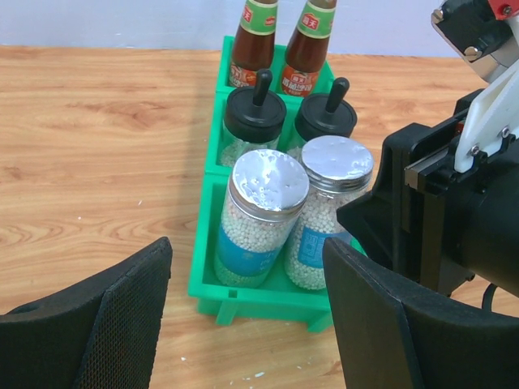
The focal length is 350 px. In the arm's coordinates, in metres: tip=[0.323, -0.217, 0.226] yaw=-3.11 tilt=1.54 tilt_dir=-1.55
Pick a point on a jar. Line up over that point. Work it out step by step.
Jar: at (268, 185)
Spot straight below the gripper: (210, 361)
Error right in the picture ≈ 0.021 m
Error up in the picture ≈ 0.079 m
Picture right, in the arm's axes = (cos(yaw), sin(yaw)) = (cos(-3.11), sin(-3.11)) = (-1.000, -0.032)
Picture up, in the arm's axes = (-sin(yaw), cos(yaw)) = (0.032, -1.000)
Move = error right · picture right + error up · picture up = 0.021 · (-1.000, -0.032) + 0.079 · (0.032, -1.000) = (-0.018, -0.080) m
Goal = tip + move = (0.323, -0.217) + (-0.018, -0.080) = (0.305, -0.297) m
Length of the move = √((-0.018)² + (-0.080)²) = 0.082 m
Lined up before the move (within 0.02 m)? 0.082 ≥ 0.02, so no
